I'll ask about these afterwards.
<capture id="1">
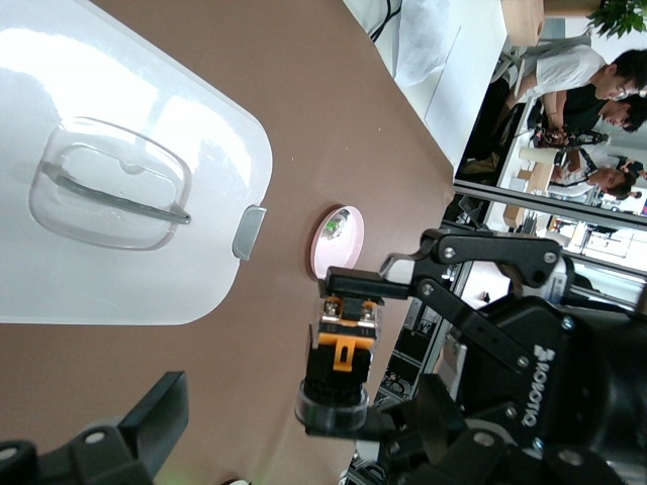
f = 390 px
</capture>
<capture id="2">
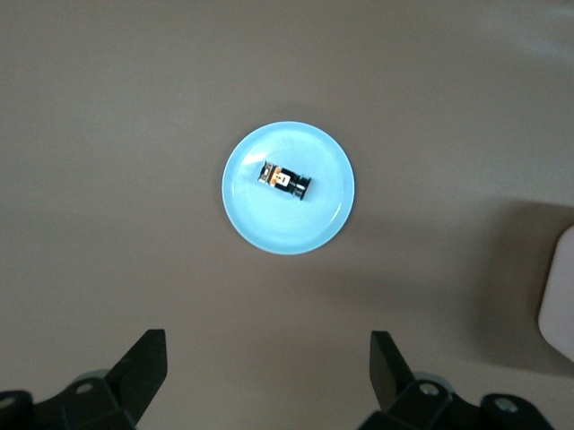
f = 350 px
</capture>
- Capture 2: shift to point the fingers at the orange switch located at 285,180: 0.4 cm right; 8.7 cm up
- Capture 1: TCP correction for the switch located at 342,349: 1.8 cm right; 1.5 cm up
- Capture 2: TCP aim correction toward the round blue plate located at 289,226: 0.9 cm right; 2.2 cm up
